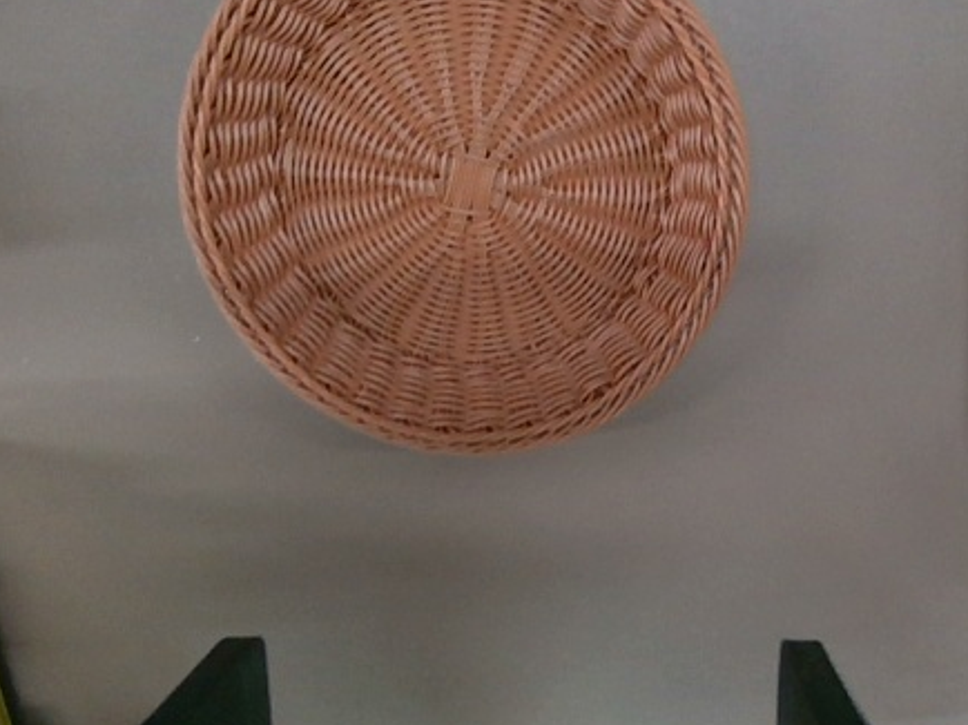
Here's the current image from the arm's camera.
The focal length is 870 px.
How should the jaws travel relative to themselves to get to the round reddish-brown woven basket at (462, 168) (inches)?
left: 2 inches, then up: 4 inches, then forward: 13 inches
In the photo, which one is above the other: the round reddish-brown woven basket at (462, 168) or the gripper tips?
the round reddish-brown woven basket at (462, 168)
